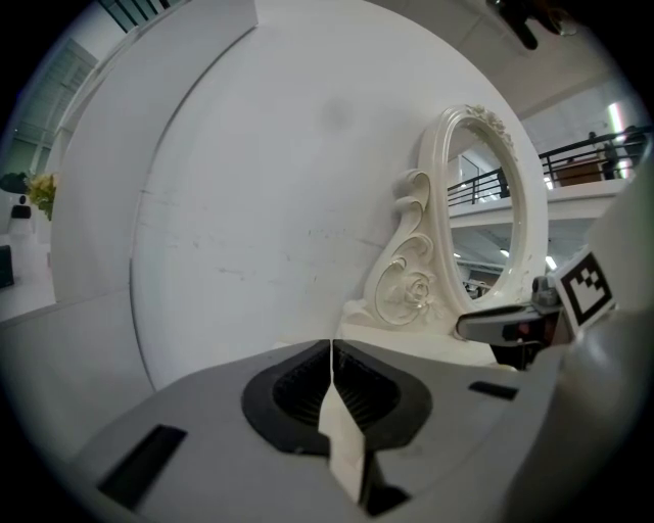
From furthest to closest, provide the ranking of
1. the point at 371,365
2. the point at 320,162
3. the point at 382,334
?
the point at 320,162, the point at 382,334, the point at 371,365

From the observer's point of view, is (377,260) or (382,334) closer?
(382,334)

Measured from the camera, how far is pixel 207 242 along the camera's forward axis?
0.940 feet

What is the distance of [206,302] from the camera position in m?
0.29

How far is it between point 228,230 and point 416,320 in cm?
44.4

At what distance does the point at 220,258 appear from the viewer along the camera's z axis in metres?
0.29

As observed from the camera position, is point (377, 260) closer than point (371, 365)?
No

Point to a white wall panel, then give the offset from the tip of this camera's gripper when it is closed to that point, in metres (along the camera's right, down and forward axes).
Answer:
(255, 205), offset (-0.157, -0.169, 0.182)

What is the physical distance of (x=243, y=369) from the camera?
60 mm

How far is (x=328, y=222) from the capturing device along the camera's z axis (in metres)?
0.31

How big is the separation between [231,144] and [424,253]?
48.7 cm

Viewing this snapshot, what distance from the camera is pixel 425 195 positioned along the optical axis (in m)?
0.26

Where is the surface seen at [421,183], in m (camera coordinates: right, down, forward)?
(0.183, -0.152, 0.254)

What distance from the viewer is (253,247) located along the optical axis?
0.30m

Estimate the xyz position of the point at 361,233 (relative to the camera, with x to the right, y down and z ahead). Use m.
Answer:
(0.070, -0.059, 0.317)

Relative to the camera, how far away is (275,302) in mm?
310

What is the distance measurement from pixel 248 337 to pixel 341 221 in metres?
0.33

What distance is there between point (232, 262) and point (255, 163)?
0.22 meters
